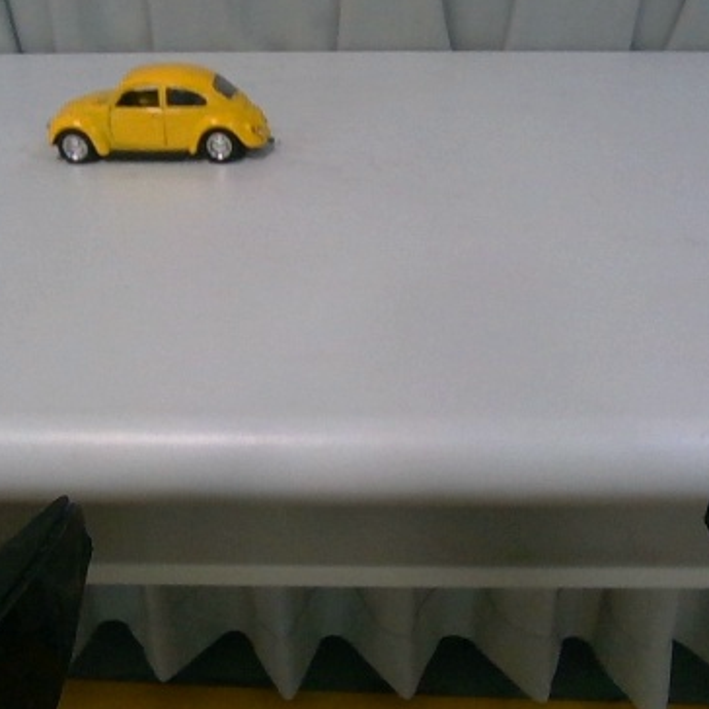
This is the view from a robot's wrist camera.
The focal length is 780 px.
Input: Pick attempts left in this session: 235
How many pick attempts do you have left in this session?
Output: 235 pick attempts
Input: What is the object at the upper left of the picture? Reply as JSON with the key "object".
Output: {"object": "toy car"}
Input: distance left right from fingers to the yellow beetle toy seen at (160, 113) (cm)? Answer in JSON. Positive means left.
Output: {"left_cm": 8.6}
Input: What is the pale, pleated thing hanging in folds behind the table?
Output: It looks like a grey curtain.
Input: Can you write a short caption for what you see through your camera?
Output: A yellow toy car sits on a pale tabletop in front of grey curtains.
